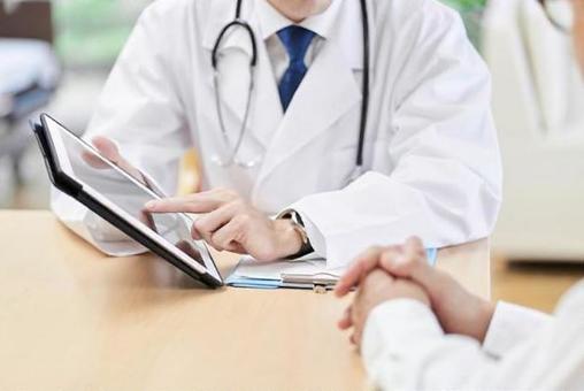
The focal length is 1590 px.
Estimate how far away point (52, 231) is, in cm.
187.0
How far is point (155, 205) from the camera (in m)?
1.706
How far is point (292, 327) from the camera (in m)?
1.555
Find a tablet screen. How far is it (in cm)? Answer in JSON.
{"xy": [124, 194], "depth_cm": 171.2}
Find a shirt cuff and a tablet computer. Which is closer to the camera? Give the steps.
Shirt cuff: pixel (397, 331), depth ≈ 137.4 cm
Tablet computer: pixel (121, 201), depth ≈ 167.6 cm
Depths: 137.4 < 167.6
Closer to the camera: shirt cuff
